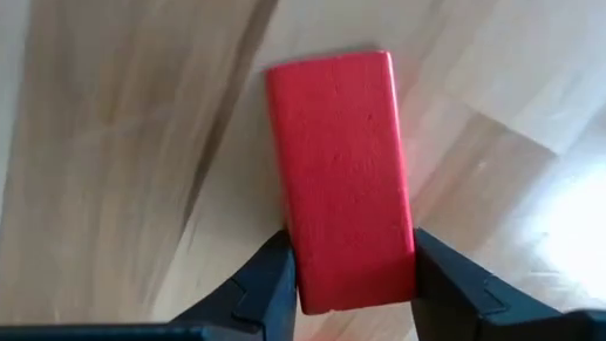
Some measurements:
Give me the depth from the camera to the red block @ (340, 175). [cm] 8.5
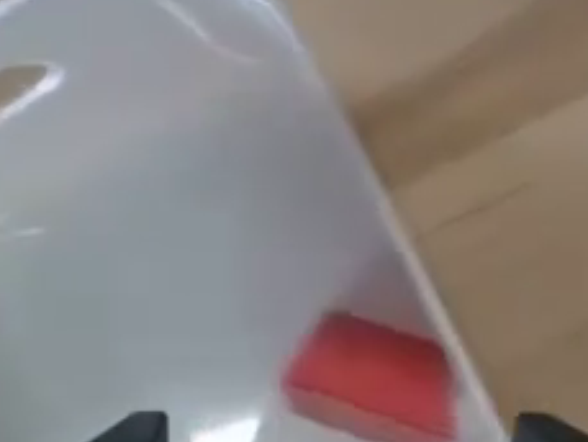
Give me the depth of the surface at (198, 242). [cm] 19.7
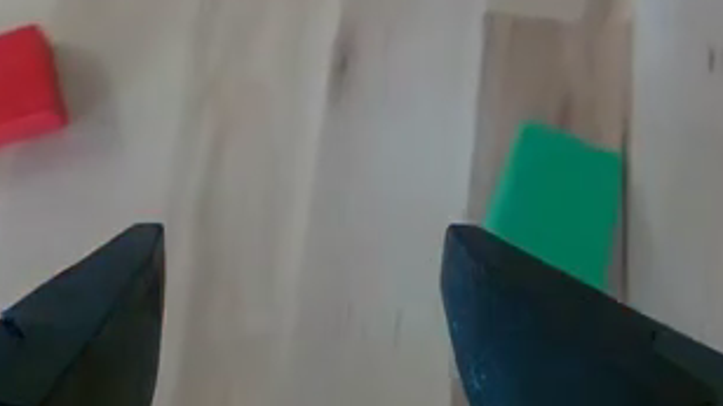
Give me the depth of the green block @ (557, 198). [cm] 21.5
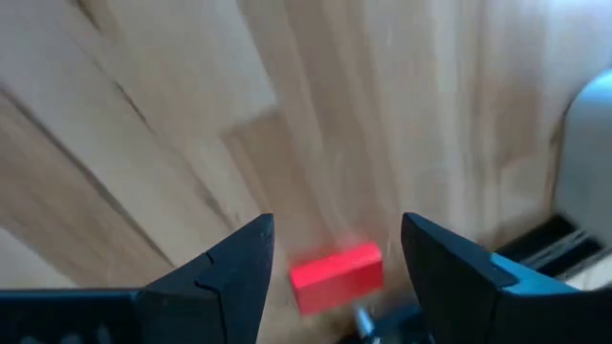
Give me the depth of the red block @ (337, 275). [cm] 19.6
